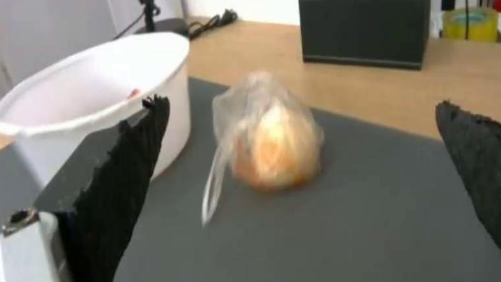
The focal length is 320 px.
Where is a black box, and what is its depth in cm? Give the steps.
Pixel: (360, 17)
Opposite edges: (300, 18), (428, 18)
Size in the image = 428 - 300 = 128 px
Physical size ≈ 20.1 cm
Depth = focal length × physical size / size in the image = 320 × 20.1 / 128 = 50.2 cm
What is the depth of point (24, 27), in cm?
90.9
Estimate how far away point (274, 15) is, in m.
0.79
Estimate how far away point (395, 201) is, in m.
0.30
